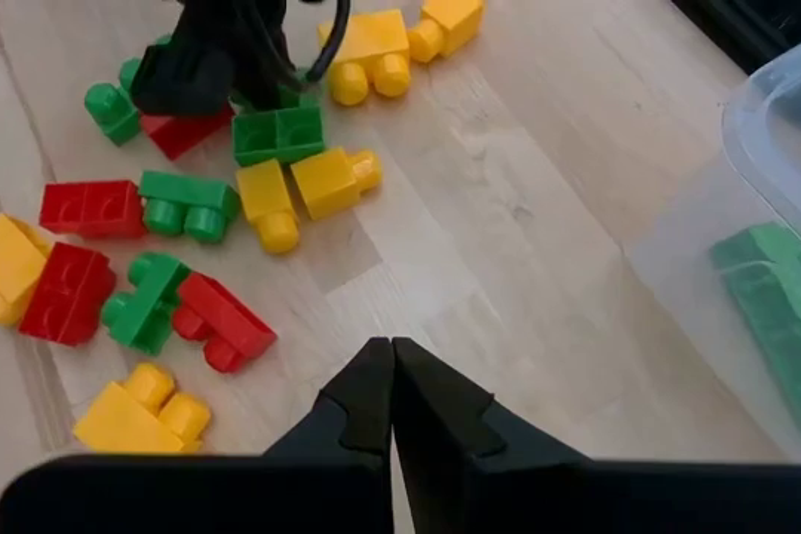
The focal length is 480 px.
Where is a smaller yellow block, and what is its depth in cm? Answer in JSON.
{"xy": [334, 177], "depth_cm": 32.0}
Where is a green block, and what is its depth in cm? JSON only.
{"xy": [135, 312], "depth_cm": 30.4}
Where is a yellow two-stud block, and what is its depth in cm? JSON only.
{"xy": [140, 422], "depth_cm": 28.6}
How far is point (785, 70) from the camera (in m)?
0.18
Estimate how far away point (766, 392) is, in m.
0.27
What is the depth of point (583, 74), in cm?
35.9
